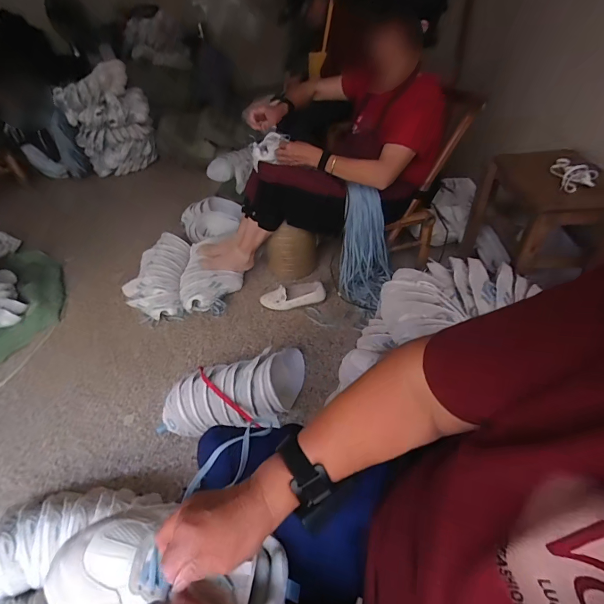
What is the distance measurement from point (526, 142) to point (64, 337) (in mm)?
1620

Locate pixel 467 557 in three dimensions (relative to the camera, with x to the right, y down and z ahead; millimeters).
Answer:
(109, 168, 234)

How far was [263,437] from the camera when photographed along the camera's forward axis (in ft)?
1.599

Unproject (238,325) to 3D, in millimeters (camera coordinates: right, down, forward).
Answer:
(-226, 83, 1228)

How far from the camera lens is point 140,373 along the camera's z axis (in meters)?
1.108

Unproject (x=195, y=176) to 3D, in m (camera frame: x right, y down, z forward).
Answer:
(-0.658, -0.778, 2.106)

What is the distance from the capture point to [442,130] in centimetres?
101.7

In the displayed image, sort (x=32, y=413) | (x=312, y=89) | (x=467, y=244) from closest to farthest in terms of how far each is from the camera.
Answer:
(x=32, y=413) < (x=312, y=89) < (x=467, y=244)

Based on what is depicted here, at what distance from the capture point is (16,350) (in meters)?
1.210

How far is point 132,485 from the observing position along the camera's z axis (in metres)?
0.856

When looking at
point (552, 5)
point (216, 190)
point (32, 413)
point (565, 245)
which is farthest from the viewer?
point (216, 190)

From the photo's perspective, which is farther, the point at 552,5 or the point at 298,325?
the point at 298,325

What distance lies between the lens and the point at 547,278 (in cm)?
105.0

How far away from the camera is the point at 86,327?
4.182 ft

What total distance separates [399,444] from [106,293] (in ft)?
4.636

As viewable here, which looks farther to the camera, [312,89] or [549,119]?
[312,89]

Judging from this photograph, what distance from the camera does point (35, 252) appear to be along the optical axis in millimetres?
1638

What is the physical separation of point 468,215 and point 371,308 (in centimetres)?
50.2

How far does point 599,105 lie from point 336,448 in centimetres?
106.5

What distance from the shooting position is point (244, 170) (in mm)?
1914

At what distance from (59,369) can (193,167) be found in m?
1.551

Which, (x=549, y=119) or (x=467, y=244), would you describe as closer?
(x=549, y=119)

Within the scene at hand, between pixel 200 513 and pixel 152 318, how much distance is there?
1063mm
